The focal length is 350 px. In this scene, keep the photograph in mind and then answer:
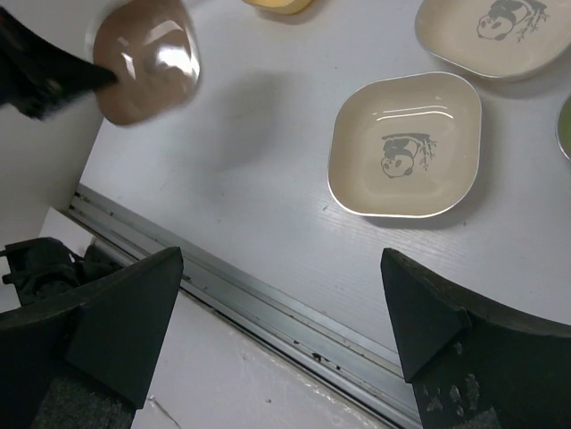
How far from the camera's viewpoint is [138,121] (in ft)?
1.321

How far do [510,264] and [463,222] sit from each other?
0.052 m

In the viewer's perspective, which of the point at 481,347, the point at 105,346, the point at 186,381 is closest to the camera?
the point at 481,347

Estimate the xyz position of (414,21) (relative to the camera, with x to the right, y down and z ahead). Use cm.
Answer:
(12.4, -19.5, 35.6)

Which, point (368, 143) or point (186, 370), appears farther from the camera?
point (186, 370)

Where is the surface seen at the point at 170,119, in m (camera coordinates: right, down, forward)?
(-0.207, -0.156, 0.589)

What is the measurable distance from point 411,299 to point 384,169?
0.278 metres

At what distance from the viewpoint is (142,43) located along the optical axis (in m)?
0.399

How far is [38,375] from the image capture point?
6.7cm

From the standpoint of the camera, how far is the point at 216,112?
533 millimetres

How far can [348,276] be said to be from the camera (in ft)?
1.214

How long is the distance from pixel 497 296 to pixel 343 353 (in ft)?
0.515

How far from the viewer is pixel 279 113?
18.34 inches

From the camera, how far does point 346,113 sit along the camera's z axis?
0.380m

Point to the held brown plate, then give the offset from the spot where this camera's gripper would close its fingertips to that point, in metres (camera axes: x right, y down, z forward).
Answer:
[147, 58], offset (-0.163, -0.196, 0.251)

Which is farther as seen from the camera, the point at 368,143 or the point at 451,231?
the point at 368,143

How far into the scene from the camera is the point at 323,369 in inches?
14.40

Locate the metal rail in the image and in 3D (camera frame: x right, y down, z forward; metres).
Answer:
(250,299), at (-0.053, 0.108, 0.432)

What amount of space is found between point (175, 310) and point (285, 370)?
184 millimetres
